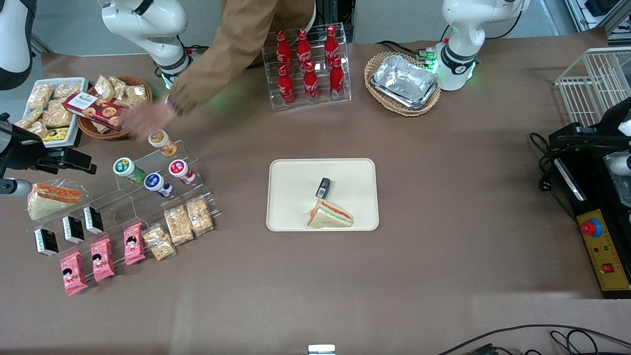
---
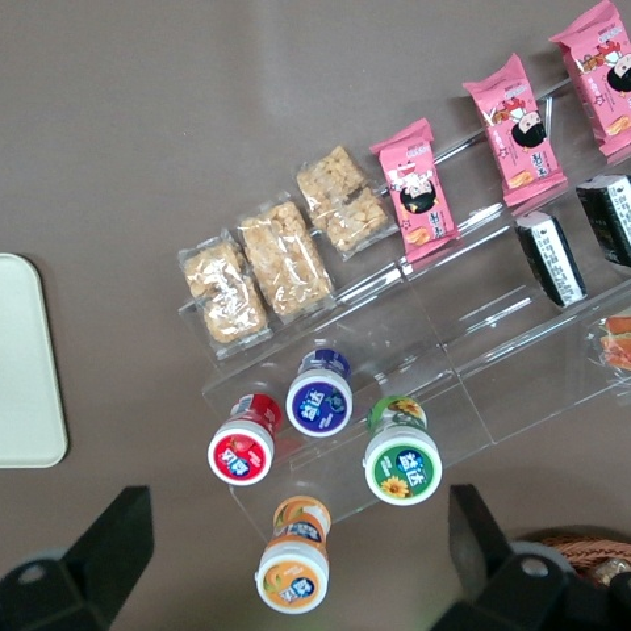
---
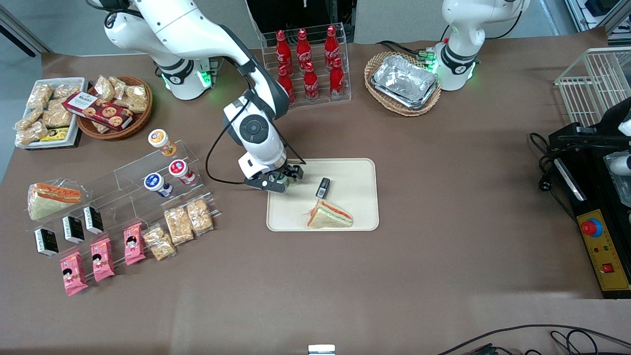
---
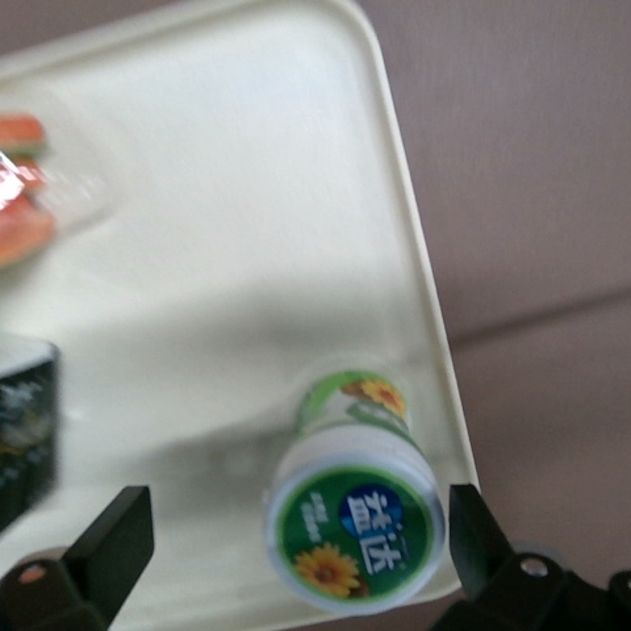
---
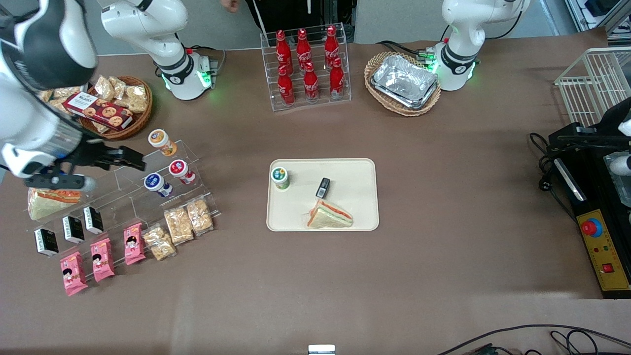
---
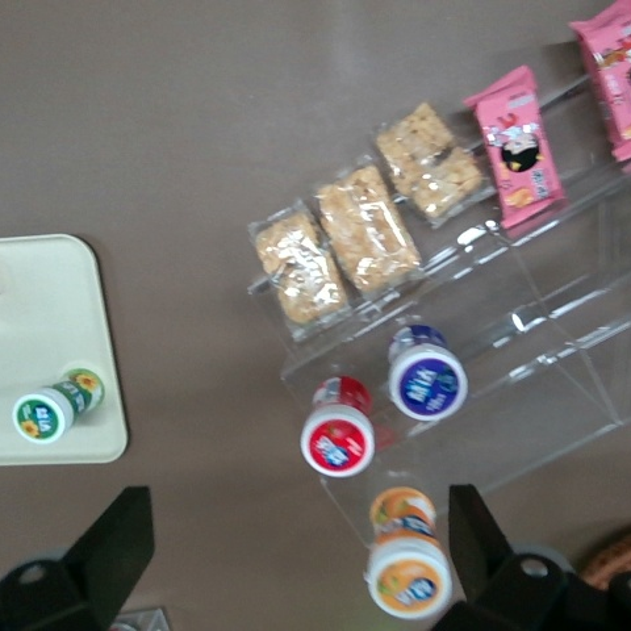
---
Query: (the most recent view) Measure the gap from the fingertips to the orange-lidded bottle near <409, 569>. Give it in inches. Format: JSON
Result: {"estimate_in": 8.8}
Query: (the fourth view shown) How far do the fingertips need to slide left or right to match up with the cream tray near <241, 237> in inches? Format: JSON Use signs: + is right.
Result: {"right_in": -1.2}
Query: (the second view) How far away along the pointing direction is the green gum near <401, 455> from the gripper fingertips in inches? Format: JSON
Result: {"estimate_in": 7.7}
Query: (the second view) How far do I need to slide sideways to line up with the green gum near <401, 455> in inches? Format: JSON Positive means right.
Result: {"right_in": 2.1}
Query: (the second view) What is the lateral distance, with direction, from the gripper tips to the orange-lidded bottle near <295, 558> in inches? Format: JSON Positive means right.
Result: {"right_in": -0.9}
